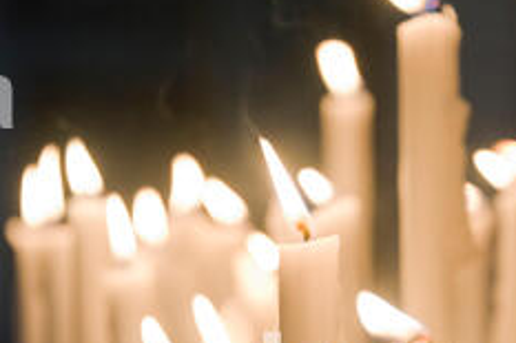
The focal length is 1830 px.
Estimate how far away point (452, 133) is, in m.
0.697
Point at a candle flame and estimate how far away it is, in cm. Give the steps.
Location: (286, 189)
Opposite edges: (262, 138), (306, 237)
Span in pixels = √((306 - 262)² + (237 - 138)²) = 108 px
True span ≈ 3.7 cm
Depth = focal length · true span / span in pixels = 1830 · 3.7 / 108 = 62.7 cm
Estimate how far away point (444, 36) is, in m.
0.684
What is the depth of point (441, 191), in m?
0.694
